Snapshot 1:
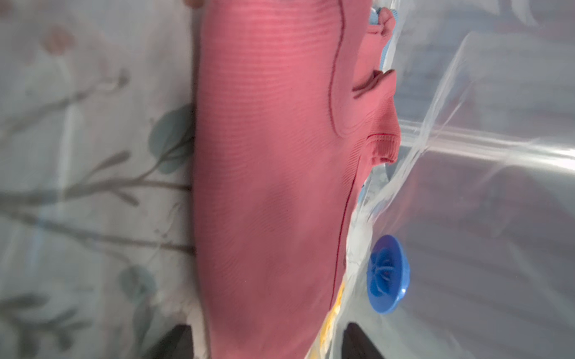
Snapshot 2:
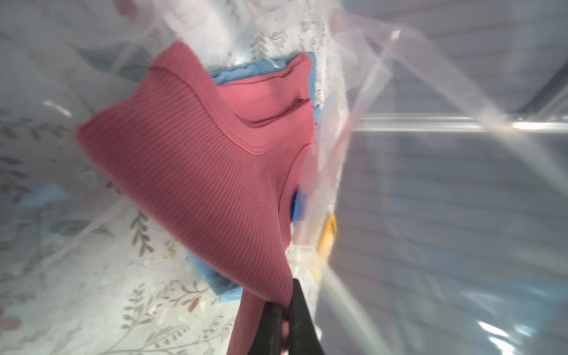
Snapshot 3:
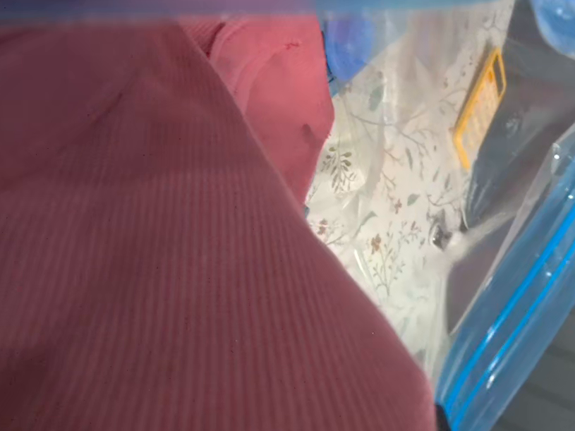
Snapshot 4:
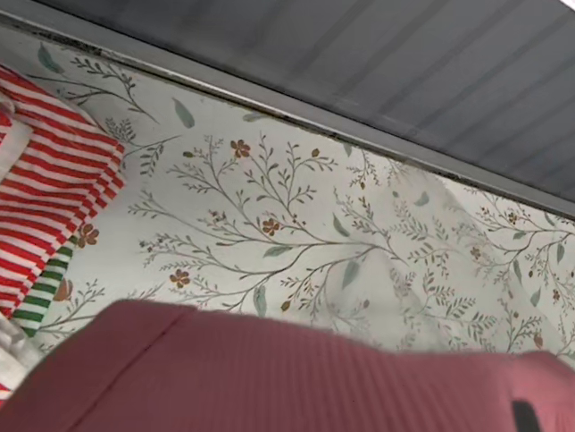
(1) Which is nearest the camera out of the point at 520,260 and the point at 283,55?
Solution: The point at 283,55.
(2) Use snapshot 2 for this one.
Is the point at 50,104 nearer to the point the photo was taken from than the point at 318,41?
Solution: Yep.
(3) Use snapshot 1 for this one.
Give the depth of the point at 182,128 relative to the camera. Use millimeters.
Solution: Roughly 70 mm.
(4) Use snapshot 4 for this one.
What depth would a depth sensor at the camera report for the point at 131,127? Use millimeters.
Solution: Roughly 572 mm.
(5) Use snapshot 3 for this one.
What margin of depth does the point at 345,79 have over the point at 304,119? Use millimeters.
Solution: Roughly 51 mm.
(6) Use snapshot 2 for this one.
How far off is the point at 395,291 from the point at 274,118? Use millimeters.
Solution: Roughly 533 mm.
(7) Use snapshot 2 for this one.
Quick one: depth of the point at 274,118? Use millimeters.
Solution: Roughly 195 mm.
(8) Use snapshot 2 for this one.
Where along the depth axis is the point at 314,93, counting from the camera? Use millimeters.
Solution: Roughly 307 mm.
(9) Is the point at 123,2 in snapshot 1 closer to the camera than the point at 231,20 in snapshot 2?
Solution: Yep.
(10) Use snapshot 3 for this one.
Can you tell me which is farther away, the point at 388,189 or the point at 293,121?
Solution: The point at 388,189.
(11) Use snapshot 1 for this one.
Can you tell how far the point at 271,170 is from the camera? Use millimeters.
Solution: Roughly 90 mm.
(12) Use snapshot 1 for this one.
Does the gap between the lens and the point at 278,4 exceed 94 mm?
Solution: Nope.
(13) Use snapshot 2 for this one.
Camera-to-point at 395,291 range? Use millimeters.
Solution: Roughly 502 mm.
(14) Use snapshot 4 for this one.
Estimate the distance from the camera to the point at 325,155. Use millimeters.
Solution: Roughly 656 mm.
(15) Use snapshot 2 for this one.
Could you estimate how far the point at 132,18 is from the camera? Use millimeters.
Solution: Roughly 100 mm.
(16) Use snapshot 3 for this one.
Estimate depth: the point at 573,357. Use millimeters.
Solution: Roughly 598 mm.
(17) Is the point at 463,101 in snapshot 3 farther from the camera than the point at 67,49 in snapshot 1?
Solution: Yep.
